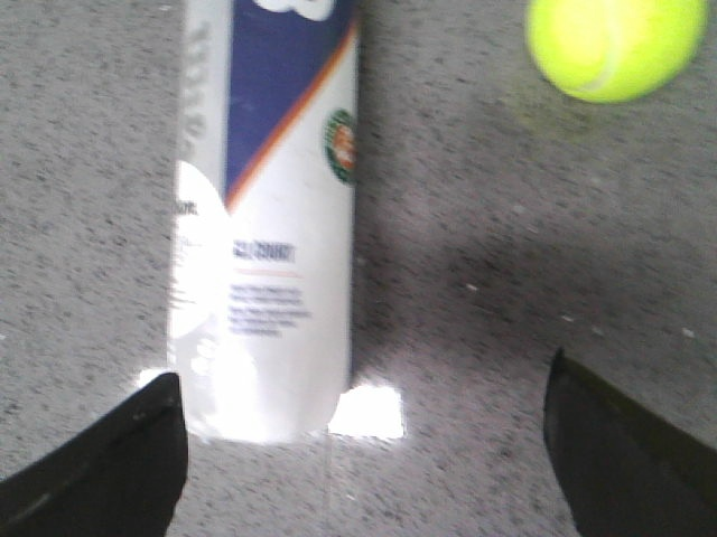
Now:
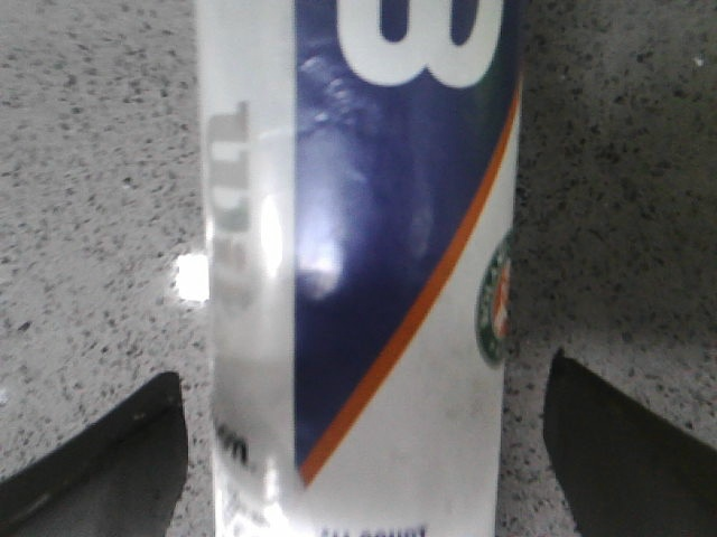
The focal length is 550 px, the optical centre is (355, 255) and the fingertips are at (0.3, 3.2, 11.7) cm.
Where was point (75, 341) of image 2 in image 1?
[82, 235]
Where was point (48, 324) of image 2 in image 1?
[65, 224]
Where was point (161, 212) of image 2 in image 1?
[152, 146]
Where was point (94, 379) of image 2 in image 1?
[91, 263]
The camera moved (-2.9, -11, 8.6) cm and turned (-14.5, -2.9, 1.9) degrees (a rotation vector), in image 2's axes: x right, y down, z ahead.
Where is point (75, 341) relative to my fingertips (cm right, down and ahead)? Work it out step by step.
Match in image 1: (82, 235)
Lens distortion: small
Without the rotation = (82, 235) rotated by (14.5, 2.9, -1.9) degrees = (103, 102)
Disparity in y = 102 - 341 = -239 px
Pixels from centre = 102 - 255 = -153 px
Depth = (focal length * move down - pixels from centre * move ahead) / disparity = (550 * (-11) - (-153) * 8.6) / (-239) = (-6050 - (-1315.8)) / (-239) = -4734.2 / (-239) = 19.8 cm
Right of the camera ~ -9.9 cm
Down from the camera ~ 3.1 cm
From the fingertips = (right, down, depth) - fingertips = (-9.9, 3.1, 19.8) - (0.3, 3.2, 11.7) = (-10.2, -0.1, 8.1) cm
Between the fingers? no
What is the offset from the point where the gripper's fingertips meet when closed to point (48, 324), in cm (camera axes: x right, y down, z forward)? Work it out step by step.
Match in image 1: (65, 224)
Lens distortion: small
Without the rotation = (65, 224) rotated by (14.5, 2.9, -1.9) degrees = (85, 92)
Disparity in y = 92 - 324 = -232 px
Pixels from centre = 92 - 255 = -163 px
Depth = (focal length * move down - pixels from centre * move ahead) / disparity = (550 * (-11) - (-163) * 8.6) / (-232) = (-6050 - (-1401.8)) / (-232) = -4648.2 / (-232) = 20.0 cm
Right of the camera ~ -11.0 cm
Down from the camera ~ 2.5 cm
From the fingertips = (right, down, depth) - fingertips = (-11.0, 2.5, 20.0) - (0.3, 3.2, 11.7) = (-11.3, -0.7, 8.3) cm
Between the fingers? no
